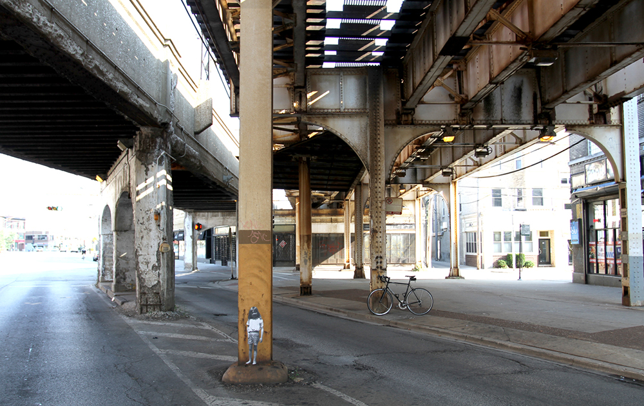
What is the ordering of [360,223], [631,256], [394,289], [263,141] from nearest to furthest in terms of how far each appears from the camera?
[263,141] < [631,256] < [394,289] < [360,223]

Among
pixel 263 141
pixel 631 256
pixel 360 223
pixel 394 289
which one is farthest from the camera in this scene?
pixel 360 223

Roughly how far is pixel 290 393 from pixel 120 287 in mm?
15091

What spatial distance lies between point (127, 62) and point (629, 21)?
38.9ft

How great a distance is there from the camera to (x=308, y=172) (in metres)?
19.7

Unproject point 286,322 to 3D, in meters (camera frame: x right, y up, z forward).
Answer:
(-0.96, -3.27, 12.02)

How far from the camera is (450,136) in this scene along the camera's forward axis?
14.7 metres

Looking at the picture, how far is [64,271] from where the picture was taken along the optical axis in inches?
1416

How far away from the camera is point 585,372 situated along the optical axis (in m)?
7.03

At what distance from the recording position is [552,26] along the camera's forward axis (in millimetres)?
8562

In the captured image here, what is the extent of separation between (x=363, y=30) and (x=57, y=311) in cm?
1251

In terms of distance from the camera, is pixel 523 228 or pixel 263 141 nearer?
pixel 263 141

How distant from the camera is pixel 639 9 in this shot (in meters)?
9.73

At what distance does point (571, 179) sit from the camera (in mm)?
22547

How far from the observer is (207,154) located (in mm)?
19719

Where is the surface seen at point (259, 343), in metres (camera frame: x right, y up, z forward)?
(-0.90, -2.04, 6.35)

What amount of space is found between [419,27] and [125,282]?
1533 cm

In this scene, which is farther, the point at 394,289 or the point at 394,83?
the point at 394,289

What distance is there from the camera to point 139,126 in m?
12.6

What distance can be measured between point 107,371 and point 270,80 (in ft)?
17.4

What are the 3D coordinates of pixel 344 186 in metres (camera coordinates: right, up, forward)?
(1.62, 1.18, 30.94)

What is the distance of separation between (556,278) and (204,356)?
2543cm

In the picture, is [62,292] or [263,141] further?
[62,292]
